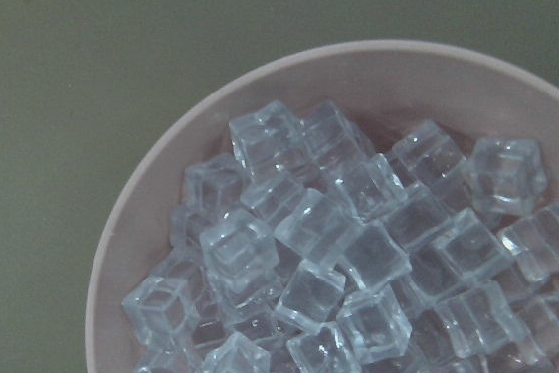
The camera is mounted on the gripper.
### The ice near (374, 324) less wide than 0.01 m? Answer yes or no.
No

